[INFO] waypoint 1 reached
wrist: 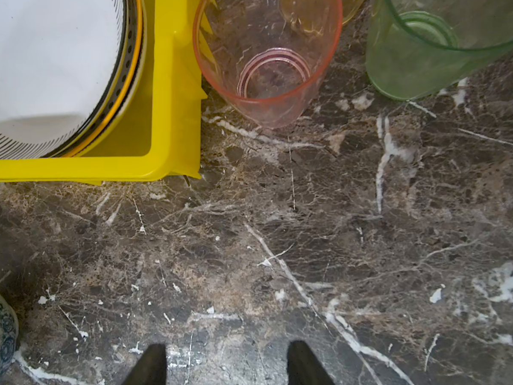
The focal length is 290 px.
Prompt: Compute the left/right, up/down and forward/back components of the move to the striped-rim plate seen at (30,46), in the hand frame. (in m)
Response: 0.187 m to the left, 0.082 m up, 0.249 m forward

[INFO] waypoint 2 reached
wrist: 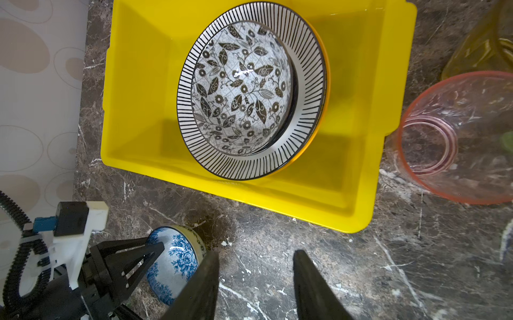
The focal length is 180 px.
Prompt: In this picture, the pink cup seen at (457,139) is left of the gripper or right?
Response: right

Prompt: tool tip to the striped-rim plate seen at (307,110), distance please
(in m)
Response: 0.156 m

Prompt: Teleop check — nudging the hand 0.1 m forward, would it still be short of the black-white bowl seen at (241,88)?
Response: yes

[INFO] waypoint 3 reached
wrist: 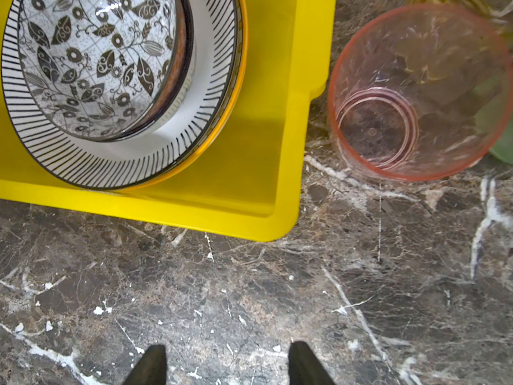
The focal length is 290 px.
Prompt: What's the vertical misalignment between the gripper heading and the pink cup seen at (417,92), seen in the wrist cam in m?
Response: 0.055 m up

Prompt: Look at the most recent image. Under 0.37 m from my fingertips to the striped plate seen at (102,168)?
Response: yes

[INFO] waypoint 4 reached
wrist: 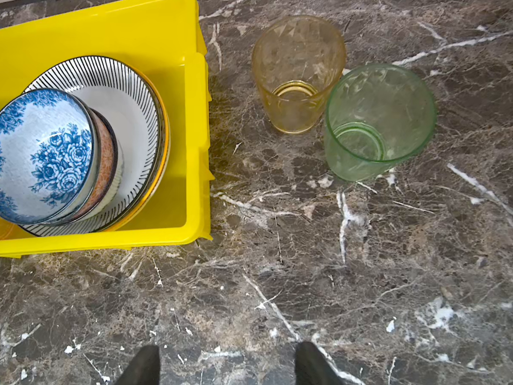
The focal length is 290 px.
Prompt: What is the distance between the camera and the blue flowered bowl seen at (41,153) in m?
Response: 0.300 m

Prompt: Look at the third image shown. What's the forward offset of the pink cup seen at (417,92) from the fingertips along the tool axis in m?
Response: 0.159 m

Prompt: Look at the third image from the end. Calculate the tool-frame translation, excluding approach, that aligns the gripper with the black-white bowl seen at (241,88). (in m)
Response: 0.015 m to the left, 0.059 m up

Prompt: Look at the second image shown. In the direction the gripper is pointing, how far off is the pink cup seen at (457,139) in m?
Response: 0.115 m

